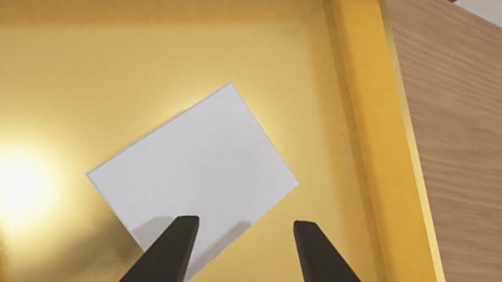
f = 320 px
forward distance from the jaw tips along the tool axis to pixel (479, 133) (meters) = 0.17
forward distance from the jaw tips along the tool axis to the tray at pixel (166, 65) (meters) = 0.09
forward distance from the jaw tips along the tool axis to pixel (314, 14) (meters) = 0.14
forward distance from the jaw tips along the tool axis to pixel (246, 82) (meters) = 0.10
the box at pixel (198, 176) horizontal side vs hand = left
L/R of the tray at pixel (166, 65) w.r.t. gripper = left
